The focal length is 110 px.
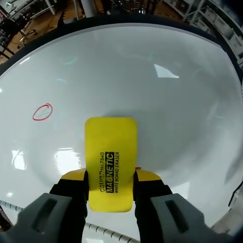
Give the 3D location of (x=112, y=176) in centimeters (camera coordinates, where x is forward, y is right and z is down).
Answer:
(8.7, -0.7, 5.0)

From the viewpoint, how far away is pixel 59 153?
0.120 m

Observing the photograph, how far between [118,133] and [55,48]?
197 mm

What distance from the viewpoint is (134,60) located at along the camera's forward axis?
0.135 meters

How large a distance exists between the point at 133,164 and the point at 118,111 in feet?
0.212

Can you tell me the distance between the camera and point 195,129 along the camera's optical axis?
0.421 ft

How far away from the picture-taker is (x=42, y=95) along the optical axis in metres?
0.127

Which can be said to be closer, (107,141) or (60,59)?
(107,141)

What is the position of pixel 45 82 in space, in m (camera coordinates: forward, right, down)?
(0.129, -0.119, -0.063)

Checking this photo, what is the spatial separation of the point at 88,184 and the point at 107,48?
18.1cm

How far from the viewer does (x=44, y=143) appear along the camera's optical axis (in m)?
0.121

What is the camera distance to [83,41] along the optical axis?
0.454ft

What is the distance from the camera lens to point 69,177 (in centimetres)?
7.5

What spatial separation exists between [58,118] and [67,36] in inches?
6.61

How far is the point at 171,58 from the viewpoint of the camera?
13.8 centimetres
